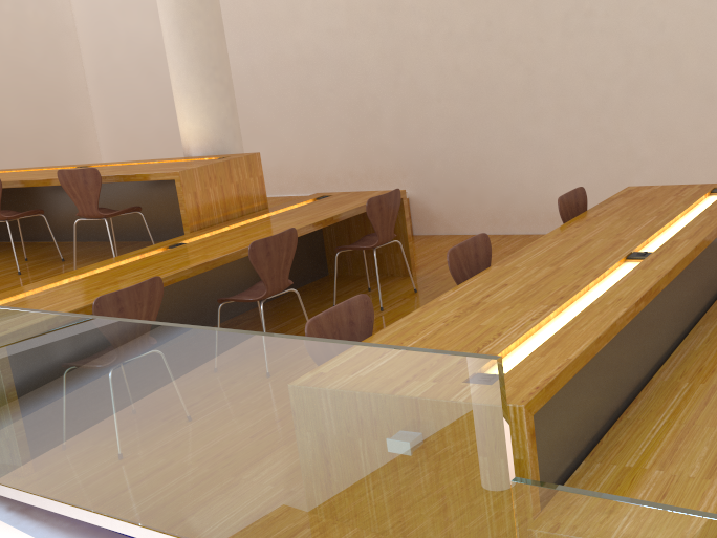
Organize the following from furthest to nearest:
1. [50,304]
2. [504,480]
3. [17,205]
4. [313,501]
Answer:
[17,205]
[50,304]
[313,501]
[504,480]

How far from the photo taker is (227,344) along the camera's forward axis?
2.82m

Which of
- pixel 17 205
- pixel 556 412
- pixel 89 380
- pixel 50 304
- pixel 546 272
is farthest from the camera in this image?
pixel 17 205

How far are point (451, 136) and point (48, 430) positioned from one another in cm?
464

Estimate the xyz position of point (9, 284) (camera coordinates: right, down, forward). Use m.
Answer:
(-2.23, 0.10, 6.16)

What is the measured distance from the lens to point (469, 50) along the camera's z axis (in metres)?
7.19

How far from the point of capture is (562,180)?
703 centimetres

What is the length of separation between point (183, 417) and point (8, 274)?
3963mm

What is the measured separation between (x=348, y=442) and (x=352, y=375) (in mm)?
207

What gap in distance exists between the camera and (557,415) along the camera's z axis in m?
2.56

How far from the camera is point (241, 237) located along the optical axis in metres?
5.36

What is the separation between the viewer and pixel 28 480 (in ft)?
12.4

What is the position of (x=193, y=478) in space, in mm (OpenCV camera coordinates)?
(-537, 686, 3103)

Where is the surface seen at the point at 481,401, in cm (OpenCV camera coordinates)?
(30, 33, 228)

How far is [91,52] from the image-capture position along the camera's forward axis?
9515mm

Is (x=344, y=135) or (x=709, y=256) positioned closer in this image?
(x=709, y=256)

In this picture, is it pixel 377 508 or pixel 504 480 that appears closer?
pixel 504 480

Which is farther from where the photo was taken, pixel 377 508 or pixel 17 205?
pixel 17 205

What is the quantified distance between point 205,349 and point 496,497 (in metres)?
1.04

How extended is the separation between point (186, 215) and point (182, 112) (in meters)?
1.18

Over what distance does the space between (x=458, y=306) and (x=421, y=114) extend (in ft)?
14.7

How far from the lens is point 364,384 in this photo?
8.25 ft

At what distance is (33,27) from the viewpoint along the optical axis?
360 inches
